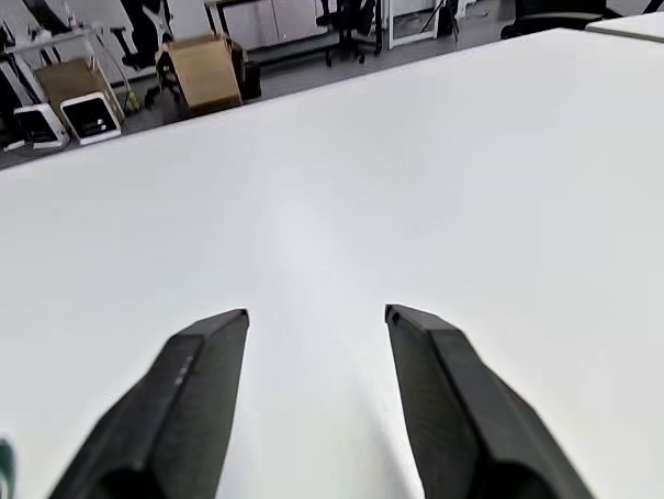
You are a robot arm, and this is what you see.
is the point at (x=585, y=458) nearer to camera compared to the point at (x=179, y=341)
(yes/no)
no
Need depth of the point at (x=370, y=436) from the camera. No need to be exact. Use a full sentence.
Along the camera's viewing axis, the point at (x=370, y=436) is 12 centimetres out.
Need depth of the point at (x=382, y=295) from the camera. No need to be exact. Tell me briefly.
The point at (x=382, y=295) is at a depth of 17 centimetres.
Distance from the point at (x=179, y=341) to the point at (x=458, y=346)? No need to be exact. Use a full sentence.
Between the point at (x=458, y=346) and the point at (x=179, y=341), the distance is 6 centimetres.
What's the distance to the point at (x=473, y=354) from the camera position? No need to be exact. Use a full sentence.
From the look of it, the point at (x=473, y=354) is 7 centimetres from the camera.
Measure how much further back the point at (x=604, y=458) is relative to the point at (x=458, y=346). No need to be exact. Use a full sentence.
The range offset of the point at (x=604, y=458) beyond the point at (x=458, y=346) is 4 centimetres.
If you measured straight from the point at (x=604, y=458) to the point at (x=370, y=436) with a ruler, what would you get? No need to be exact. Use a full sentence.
The straight-line distance between the point at (x=604, y=458) and the point at (x=370, y=436) is 8 centimetres.
